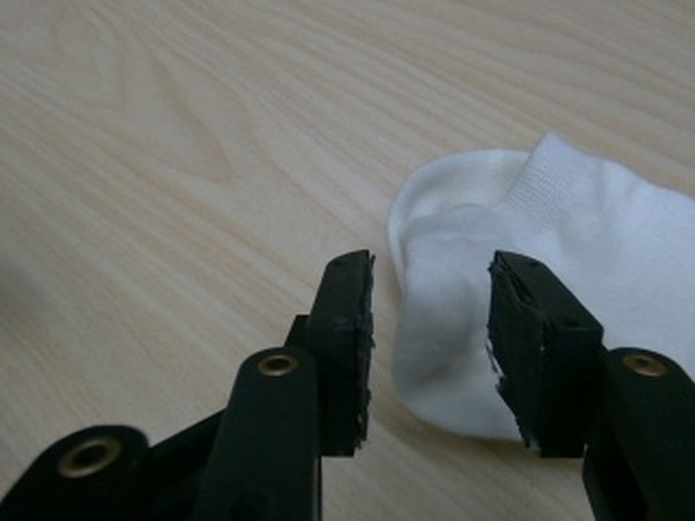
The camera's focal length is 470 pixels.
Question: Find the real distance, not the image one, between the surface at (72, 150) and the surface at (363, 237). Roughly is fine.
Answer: 0.11 m

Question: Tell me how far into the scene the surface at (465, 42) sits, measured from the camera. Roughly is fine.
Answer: 0.18 m

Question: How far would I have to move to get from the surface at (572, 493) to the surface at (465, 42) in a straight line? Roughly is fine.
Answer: 0.16 m

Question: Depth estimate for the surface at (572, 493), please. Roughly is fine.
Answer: 0.12 m

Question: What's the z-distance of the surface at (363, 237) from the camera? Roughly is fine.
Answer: 0.16 m

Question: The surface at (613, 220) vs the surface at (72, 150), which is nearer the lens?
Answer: the surface at (613, 220)

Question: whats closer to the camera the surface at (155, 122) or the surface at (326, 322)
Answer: the surface at (326, 322)

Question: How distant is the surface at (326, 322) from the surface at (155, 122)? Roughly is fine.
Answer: 0.14 m

